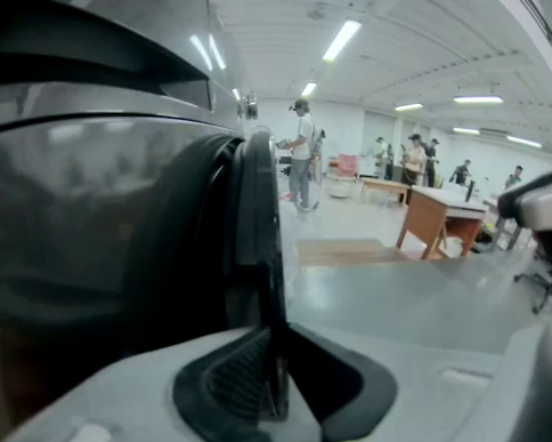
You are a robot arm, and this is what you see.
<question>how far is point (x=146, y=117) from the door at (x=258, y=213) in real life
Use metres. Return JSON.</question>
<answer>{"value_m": 0.08}</answer>
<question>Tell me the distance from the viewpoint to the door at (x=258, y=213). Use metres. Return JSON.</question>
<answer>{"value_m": 0.12}</answer>
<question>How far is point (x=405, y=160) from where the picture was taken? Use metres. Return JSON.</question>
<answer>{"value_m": 2.90}</answer>
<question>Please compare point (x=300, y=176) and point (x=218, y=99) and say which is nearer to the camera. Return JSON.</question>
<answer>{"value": "point (x=218, y=99)"}</answer>
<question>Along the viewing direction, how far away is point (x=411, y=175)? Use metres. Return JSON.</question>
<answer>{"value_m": 2.88}</answer>
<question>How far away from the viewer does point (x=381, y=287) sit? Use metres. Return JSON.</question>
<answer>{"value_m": 0.84}</answer>
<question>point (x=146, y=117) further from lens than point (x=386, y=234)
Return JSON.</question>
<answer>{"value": false}</answer>
